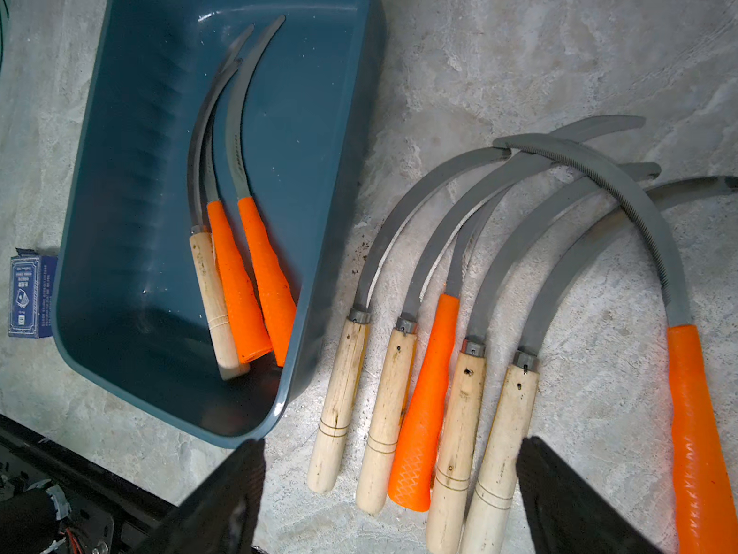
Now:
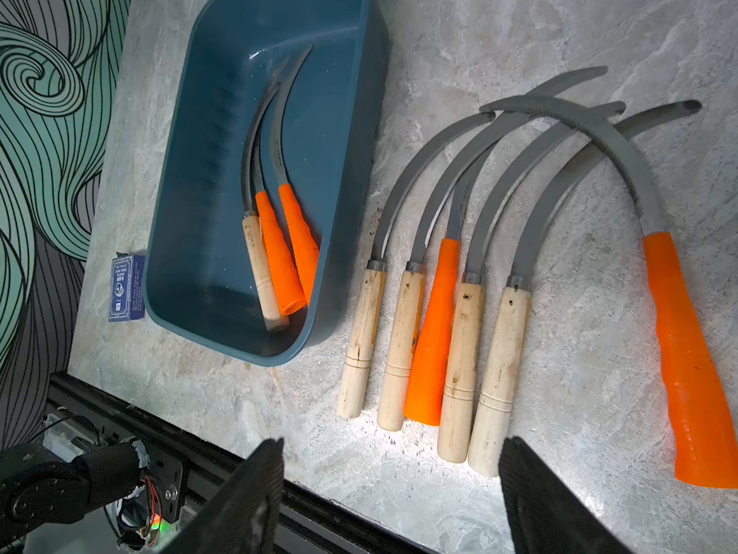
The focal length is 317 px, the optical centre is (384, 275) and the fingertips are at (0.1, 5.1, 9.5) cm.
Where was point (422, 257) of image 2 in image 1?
[416, 313]
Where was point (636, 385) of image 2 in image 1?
[642, 482]
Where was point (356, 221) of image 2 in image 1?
[337, 257]
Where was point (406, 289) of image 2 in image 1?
[397, 353]
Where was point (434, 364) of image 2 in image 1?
[425, 443]
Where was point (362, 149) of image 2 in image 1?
[348, 169]
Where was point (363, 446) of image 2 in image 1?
[336, 515]
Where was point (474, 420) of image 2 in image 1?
[468, 513]
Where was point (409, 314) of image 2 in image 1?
[399, 382]
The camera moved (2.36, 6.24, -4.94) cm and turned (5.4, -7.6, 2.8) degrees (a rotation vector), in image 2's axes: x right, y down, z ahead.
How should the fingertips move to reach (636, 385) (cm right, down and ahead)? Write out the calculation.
Match in image 1: (642, 482)
Lens distortion: small
Without the rotation = (642, 482) rotated by (-5.4, 7.6, -2.8) degrees = (759, 544)
Disparity in y = 544 - 385 = 159 px
Pixels from centre = 544 - 275 = 269 px
Depth = (focal length × move down - pixels from centre × move ahead) / disparity = (317 × 6.24 - 269 × (-4.94)) / 159 = (1978.08 - (-1328.86)) / 159 = 3306.94 / 159 = 20.8 cm
Right of the camera ≈ 16.6 cm
Down from the camera ≈ 6.7 cm
Offset = (right, down, depth) - fingertips = (16.6, 6.7, 20.8) - (0.1, 5.1, 9.5) = (16.5, 1.6, 11.3) cm
If I closed now, would that point be between the fingertips? no
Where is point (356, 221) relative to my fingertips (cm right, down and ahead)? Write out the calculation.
Match in image 1: (337, 257)
Lens distortion: small
Without the rotation = (337, 257) rotated by (-5.4, 7.6, -2.8) degrees = (379, 288)
Disparity in y = 288 - 221 = 67 px
Pixels from centre = 288 - 275 = 13 px
Depth = (focal length × move down - pixels from centre × move ahead) / disparity = (317 × 6.24 - 13 × (-4.94)) / 67 = (1978.08 - (-64.22)) / 67 = 2042.3 / 67 = 30.5 cm
Right of the camera ≈ -2.7 cm
Down from the camera ≈ -4.8 cm
Offset = (right, down, depth) - fingertips = (-2.7, -4.8, 30.5) - (0.1, 5.1, 9.5) = (-2.8, -9.9, 21.0) cm
If I closed now, would that point be between the fingertips? no
